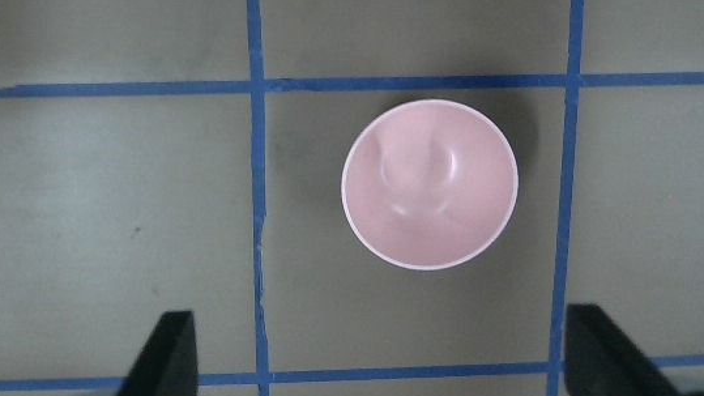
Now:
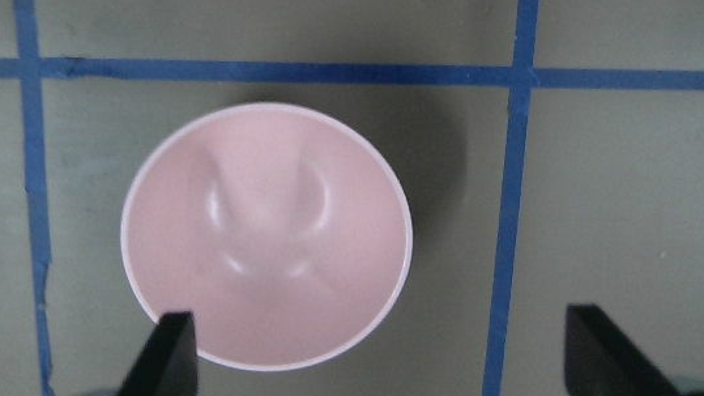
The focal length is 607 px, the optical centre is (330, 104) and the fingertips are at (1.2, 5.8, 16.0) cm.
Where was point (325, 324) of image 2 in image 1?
[457, 243]
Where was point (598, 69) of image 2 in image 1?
[622, 73]
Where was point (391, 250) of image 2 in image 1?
[501, 193]
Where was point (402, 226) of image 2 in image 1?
[511, 176]
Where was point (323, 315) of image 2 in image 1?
[455, 238]
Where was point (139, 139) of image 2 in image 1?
[327, 129]
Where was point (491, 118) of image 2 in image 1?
[554, 108]
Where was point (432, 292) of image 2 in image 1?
[518, 228]
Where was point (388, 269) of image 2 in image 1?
[500, 206]
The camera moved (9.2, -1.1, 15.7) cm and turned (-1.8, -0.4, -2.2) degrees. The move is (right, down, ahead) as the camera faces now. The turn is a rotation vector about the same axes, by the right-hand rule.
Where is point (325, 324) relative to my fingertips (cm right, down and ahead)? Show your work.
In image 1: (457, 243)
Lens distortion: small
Without the rotation = (457, 243) rotated by (1.8, 0.4, 2.2) degrees = (456, 228)
Parallax in x = 456 − 325 = 131 px
Pixels from centre = 456 − 330 = 126 px
Depth = (focal length × move right − pixels from centre × move ahead) / parallax = (607 × 9.2 − 126 × 15.7) / 131 = (5584.4 − 1978.2) / 131 = 3606.2 / 131 = 27.5 cm
Right of the camera = (x − centre x) × depth / focal length = (325 − 330) × 27.5 / 607 = -0.2 cm
Down from the camera = (y − centre y) × depth / focal length = (324 − 104) × 27.5 / 607 = 10.0 cm
From the fingertips = (right, down, depth) − fingertips = (-0.2, 10.0, 27.5) − (1.2, 5.8, 16.0) = (-1.4, 4.2, 11.5) cm
Between the fingers? no
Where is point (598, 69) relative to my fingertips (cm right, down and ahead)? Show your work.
In image 1: (622, 73)
Lens distortion: small
Without the rotation = (622, 73) rotated by (1.8, 0.4, 2.2) degrees = (629, 65)
Parallax in x = 629 − 598 = 31 px
Pixels from centre = 629 − 330 = 299 px
Depth = (focal length × move right − pixels from centre × move ahead) / parallax = (607 × 9.2 − 299 × 15.7) / 31 = (5584.4 − 4694.3) / 31 = 890.1 / 31 = 28.7 cm
Right of the camera = (x − centre x) × depth / focal length = (598 − 330) × 28.7 / 607 = 12.7 cm
Down from the camera = (y − centre y) × depth / focal length = (69 − 104) × 28.7 / 607 = -1.7 cm
From the fingertips = (right, down, depth) − fingertips = (12.7, -1.7, 28.7) − (1.2, 5.8, 16.0) = (11.5, -7.5, 12.7) cm
Between the fingers? no
